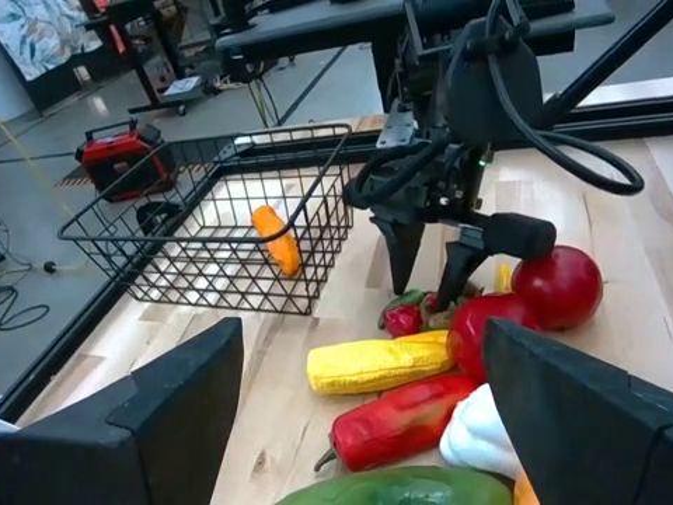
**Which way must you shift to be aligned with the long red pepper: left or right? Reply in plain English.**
My answer: right.

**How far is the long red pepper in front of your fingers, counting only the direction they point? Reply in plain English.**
16.0 cm more.

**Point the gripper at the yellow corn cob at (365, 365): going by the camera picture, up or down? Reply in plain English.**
The answer is down.

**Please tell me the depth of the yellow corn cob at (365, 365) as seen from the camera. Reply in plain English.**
36.1 cm, roughly.

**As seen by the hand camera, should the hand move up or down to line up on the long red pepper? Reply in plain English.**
Head down to aim at the long red pepper.

